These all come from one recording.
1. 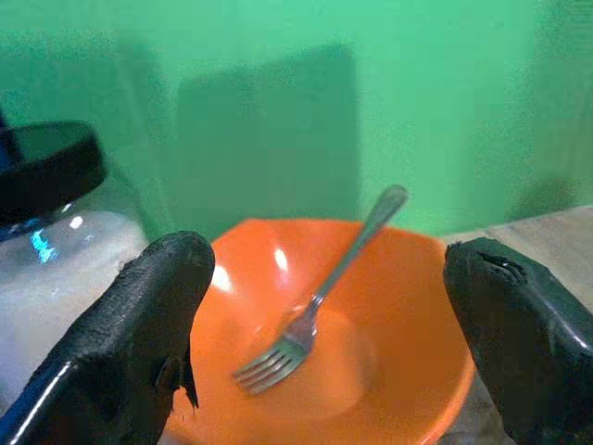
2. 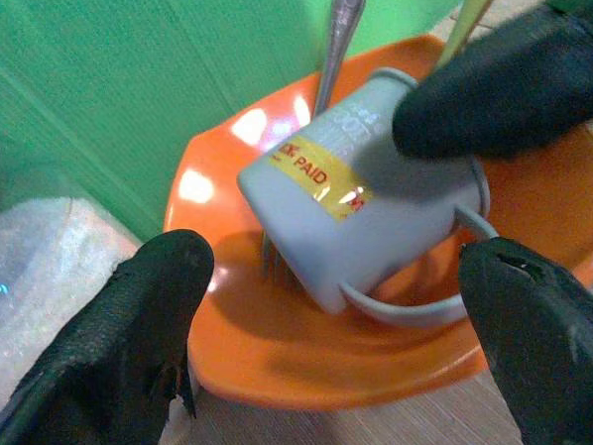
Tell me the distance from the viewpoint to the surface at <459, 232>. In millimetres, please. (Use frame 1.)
That's 400 millimeters.

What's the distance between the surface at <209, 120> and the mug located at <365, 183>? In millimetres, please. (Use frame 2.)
It comes to 142 millimeters.

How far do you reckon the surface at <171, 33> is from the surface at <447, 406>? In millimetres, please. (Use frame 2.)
Approximately 234 millimeters.

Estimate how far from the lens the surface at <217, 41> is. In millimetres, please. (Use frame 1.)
Depth: 259 millimeters.

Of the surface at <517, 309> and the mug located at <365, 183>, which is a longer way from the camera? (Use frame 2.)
The mug located at <365, 183> is farther.

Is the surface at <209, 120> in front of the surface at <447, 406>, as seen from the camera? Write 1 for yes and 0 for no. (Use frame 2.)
0

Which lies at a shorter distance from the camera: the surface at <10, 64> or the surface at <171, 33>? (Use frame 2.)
The surface at <10, 64>.

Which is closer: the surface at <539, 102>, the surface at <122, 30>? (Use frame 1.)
That would be the surface at <122, 30>.

